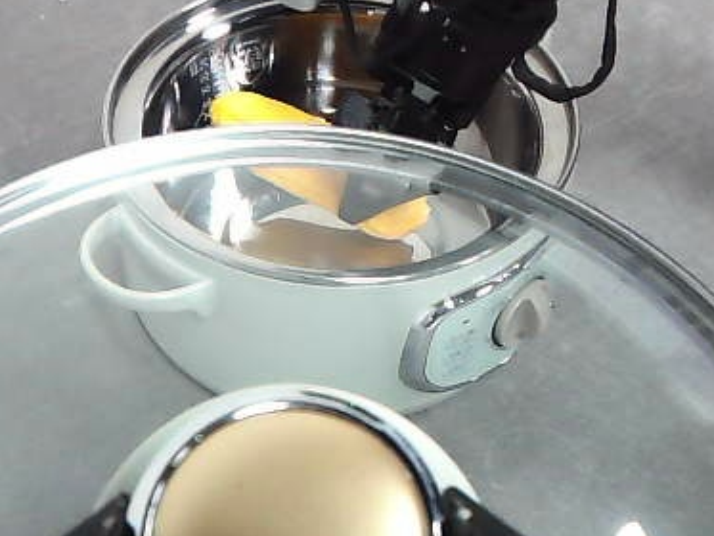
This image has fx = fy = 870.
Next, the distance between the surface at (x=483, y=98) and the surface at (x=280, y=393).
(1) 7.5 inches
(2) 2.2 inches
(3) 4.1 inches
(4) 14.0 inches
4
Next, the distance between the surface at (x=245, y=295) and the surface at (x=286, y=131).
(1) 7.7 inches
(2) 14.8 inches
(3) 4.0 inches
1
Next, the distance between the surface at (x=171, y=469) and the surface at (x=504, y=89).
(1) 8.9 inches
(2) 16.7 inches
2
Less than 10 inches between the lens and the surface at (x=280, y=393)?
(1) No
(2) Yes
2
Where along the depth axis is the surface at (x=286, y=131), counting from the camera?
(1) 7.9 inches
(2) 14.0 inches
1
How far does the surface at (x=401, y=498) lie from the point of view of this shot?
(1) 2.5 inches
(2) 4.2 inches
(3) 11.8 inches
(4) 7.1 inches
2
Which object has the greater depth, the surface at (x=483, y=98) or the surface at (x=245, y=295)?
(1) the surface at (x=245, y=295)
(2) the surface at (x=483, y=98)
2
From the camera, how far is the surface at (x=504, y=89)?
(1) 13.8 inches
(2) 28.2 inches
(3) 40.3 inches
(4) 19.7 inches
4
